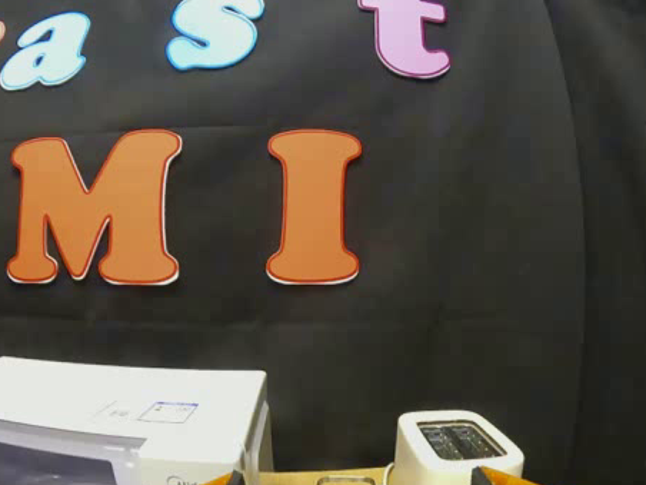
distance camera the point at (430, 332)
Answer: 75 cm
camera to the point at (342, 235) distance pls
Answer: 75 cm
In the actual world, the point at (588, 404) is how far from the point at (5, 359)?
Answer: 102 cm
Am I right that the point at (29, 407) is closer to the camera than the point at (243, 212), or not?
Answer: yes
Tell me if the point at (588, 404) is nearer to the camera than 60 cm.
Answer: no
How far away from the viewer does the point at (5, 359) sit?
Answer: 52 cm
